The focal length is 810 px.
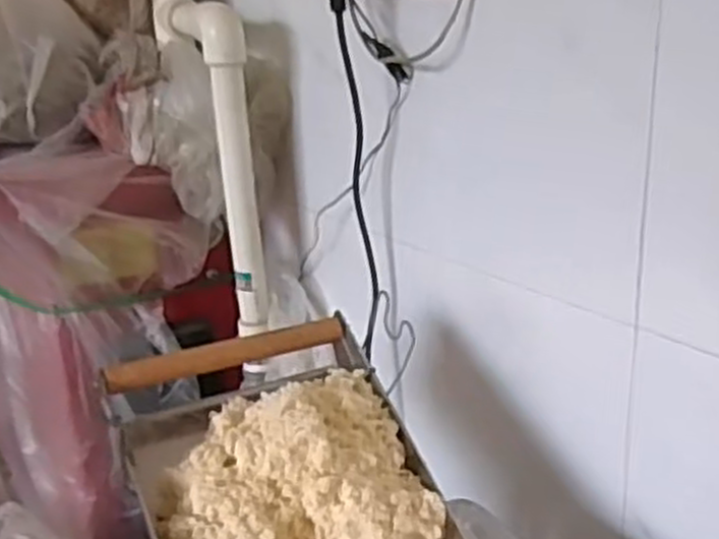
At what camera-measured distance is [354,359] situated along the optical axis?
2.153 ft

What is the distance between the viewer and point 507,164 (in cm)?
65.3

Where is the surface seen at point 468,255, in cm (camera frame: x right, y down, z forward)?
(9.8, -1.2, 71.2)

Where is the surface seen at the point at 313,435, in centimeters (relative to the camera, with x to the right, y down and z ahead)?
(-2.9, 11.2, 54.9)

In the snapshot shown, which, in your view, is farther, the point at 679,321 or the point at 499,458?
the point at 499,458

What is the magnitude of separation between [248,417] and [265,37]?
0.471 m

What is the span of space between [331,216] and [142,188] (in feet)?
0.633

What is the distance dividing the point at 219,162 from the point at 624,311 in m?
0.474

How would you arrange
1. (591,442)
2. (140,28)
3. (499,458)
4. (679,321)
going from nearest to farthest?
1. (679,321)
2. (591,442)
3. (499,458)
4. (140,28)

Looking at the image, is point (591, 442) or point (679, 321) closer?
point (679, 321)

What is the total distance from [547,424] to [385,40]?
0.372 m

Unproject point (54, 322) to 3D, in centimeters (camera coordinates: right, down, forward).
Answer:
(-32.5, 5.8, 93.1)

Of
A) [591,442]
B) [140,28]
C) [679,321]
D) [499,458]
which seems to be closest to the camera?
[679,321]

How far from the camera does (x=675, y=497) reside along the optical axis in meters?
0.561

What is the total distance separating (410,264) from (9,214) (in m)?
0.382

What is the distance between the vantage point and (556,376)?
26.02 inches

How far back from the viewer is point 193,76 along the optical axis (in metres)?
0.848

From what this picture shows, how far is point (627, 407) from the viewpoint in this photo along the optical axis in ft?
1.952

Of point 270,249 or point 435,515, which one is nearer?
point 435,515

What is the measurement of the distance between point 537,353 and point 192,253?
411mm

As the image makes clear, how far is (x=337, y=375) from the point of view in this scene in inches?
24.88

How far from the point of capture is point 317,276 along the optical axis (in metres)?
0.939

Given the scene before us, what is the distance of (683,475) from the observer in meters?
0.549
